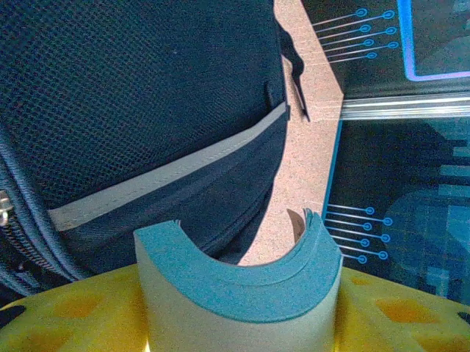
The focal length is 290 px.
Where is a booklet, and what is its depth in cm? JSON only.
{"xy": [242, 293], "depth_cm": 6.5}
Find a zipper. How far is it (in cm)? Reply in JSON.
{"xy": [4, 208], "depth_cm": 9.8}
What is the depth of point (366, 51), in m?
0.555
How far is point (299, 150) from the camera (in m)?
0.522
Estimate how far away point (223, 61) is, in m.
0.187
